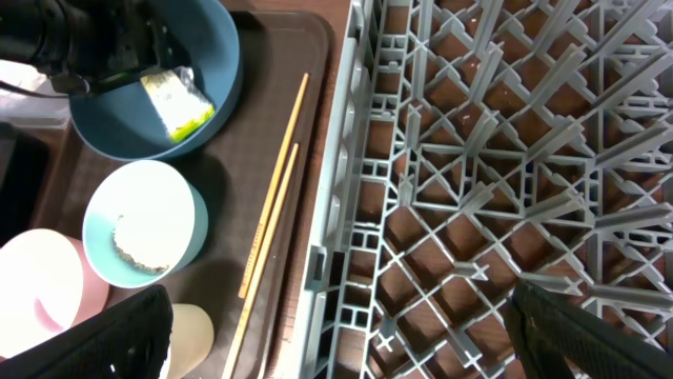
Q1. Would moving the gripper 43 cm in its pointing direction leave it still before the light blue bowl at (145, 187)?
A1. no

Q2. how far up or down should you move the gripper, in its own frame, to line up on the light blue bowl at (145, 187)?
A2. down 7.8 cm

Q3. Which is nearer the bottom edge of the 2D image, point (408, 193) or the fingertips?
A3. the fingertips

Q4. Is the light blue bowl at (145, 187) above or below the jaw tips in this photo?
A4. above

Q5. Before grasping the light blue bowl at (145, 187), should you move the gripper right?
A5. no

